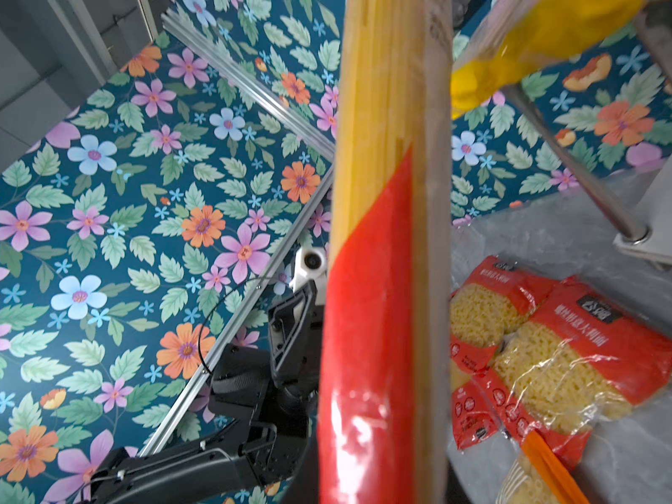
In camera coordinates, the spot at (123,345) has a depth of 70.1 centimeters.
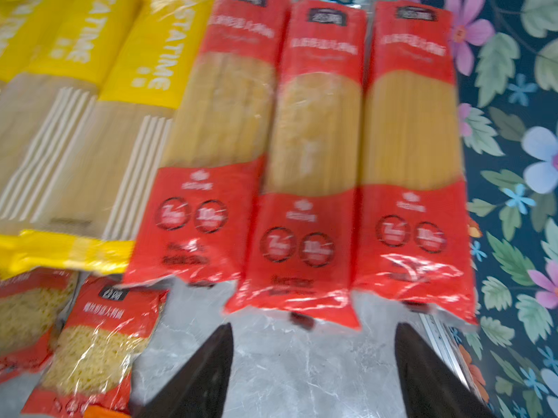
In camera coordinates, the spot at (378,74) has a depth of 20.2 centimeters.
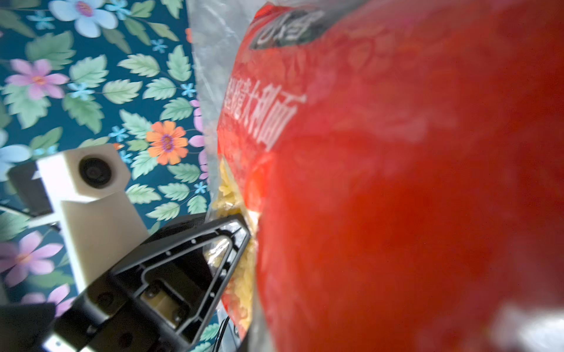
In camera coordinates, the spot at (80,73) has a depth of 39.7 centimeters.
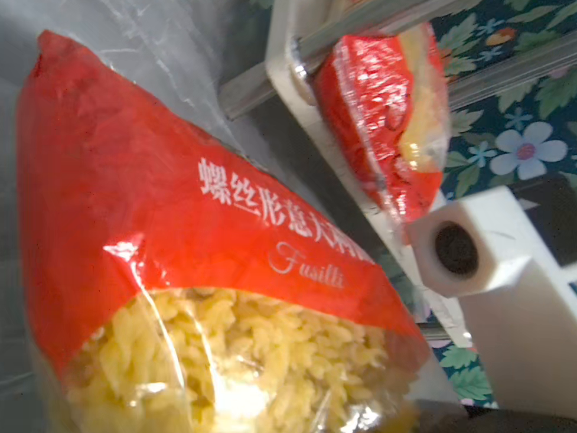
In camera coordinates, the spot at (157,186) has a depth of 10.1 centimeters.
